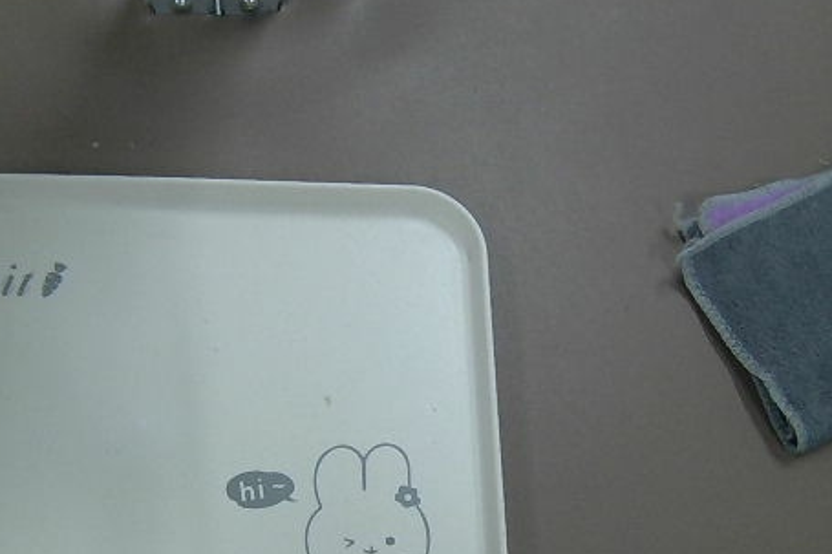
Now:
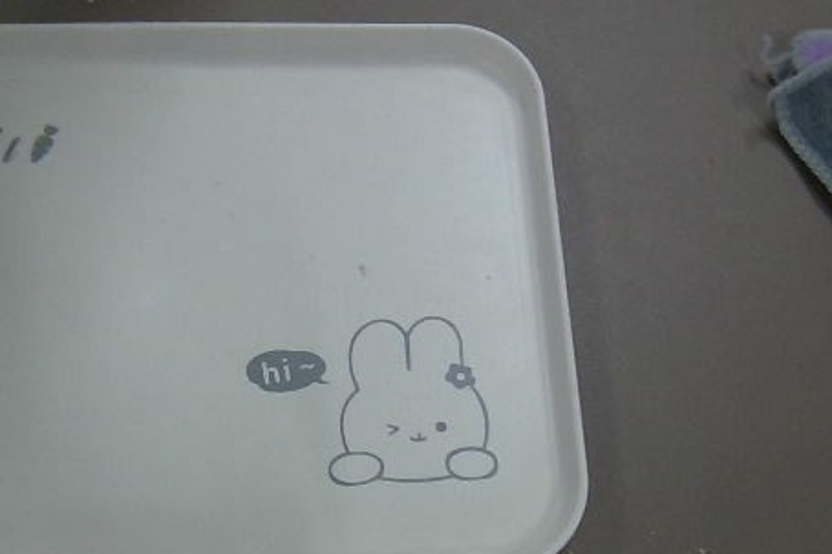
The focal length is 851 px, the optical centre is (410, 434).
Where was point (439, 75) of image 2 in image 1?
[398, 226]
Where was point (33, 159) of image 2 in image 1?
[44, 294]
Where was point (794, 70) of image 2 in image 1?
[700, 232]
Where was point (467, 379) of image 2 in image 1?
[413, 499]
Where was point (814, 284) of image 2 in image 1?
[707, 420]
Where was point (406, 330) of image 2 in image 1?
[363, 455]
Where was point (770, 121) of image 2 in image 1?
[678, 274]
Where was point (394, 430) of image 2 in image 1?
[350, 543]
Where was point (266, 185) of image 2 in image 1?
[246, 323]
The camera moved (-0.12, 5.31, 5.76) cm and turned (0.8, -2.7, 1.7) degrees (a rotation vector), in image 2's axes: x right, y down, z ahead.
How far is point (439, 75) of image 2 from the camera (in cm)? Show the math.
Match in image 1: (398, 226)
Lens distortion: small
Corrected for the turn = (398, 226) rotated by (-0.8, 2.7, -1.7) degrees = (432, 238)
Shift in y = 238 - 75 = 163 px
Pixels from centre = 238 - 434 = -196 px
Depth = (focal length * move down - pixels from centre * move ahead) / shift = (851 * 5.31 - (-196) * 5.76) / 163 = (4518.81 - (-1128.96)) / 163 = 5647.77 / 163 = 34.6 cm
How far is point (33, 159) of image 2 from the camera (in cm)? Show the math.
Match in image 1: (44, 294)
Lens distortion: small
Corrected for the turn = (44, 294) rotated by (-0.8, 2.7, -1.7) degrees = (88, 319)
Shift in y = 319 - 159 = 160 px
Pixels from centre = 319 - 434 = -115 px
Depth = (focal length * move down - pixels from centre * move ahead) / shift = (851 * 5.31 - (-115) * 5.76) / 160 = (4518.81 - (-662.4)) / 160 = 5181.21 / 160 = 32.4 cm
